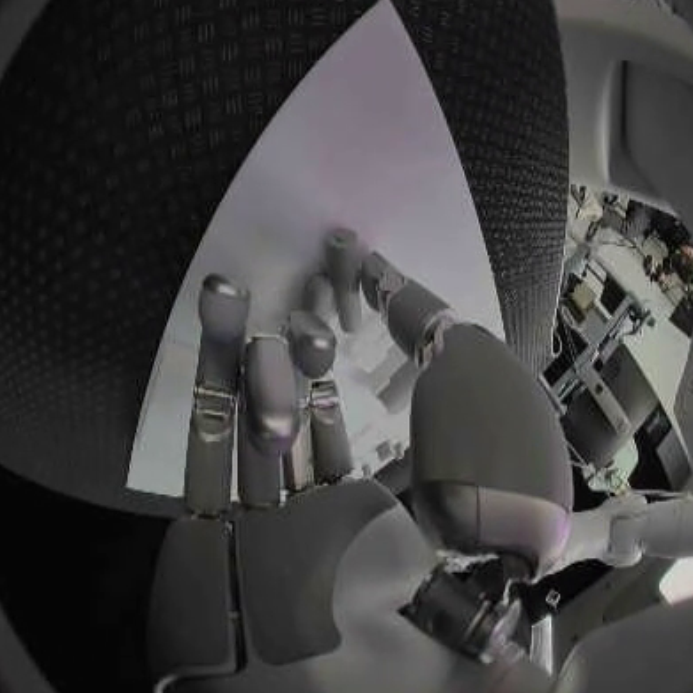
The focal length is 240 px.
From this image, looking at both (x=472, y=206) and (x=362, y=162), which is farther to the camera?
(x=472, y=206)

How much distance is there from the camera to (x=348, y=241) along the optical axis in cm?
11.1

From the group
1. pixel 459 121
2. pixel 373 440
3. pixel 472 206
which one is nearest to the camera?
pixel 459 121

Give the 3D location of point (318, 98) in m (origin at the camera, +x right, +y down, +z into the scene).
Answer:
(-0.012, -0.079, 0.074)

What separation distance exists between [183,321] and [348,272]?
93mm

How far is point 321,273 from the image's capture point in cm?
12.8

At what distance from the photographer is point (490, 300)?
0.204 m

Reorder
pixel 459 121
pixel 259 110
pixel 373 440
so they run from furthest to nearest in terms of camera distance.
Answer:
pixel 373 440, pixel 459 121, pixel 259 110

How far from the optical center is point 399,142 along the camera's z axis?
0.095 meters

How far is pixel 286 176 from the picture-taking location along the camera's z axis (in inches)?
3.55

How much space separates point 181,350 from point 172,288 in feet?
0.111

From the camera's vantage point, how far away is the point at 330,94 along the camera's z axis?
2.95 inches

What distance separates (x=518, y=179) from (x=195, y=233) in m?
0.205

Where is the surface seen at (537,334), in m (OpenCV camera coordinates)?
(0.337, -0.017, 0.337)

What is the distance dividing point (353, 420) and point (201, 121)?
9.13 inches

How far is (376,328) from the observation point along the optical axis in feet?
0.548

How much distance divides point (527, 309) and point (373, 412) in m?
0.232

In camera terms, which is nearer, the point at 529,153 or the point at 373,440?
the point at 529,153

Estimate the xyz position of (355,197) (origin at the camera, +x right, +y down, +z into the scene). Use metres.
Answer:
(0.004, -0.058, 0.107)

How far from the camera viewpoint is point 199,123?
67mm

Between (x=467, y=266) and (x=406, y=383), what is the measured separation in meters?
0.087

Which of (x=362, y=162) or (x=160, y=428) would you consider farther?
(x=160, y=428)

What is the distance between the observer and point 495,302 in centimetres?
21.0
